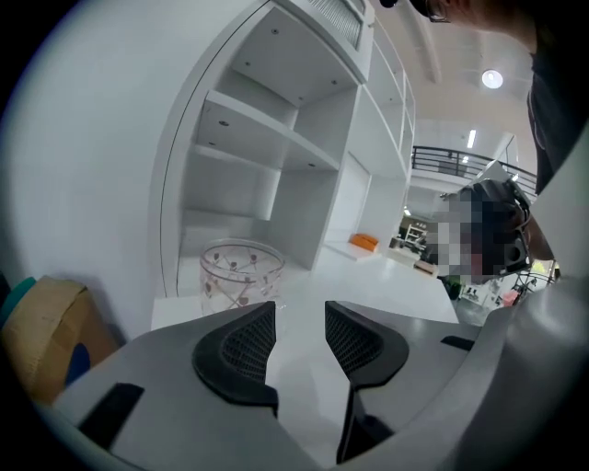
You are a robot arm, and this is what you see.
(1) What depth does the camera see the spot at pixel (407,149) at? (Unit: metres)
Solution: 0.660 meters.
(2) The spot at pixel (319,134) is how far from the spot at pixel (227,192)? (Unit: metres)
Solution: 0.299 meters.
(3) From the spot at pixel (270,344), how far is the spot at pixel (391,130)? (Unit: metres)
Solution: 0.855 meters.
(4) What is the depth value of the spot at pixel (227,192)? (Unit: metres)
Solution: 0.370 meters.
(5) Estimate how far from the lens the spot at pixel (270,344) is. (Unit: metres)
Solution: 0.085 meters.
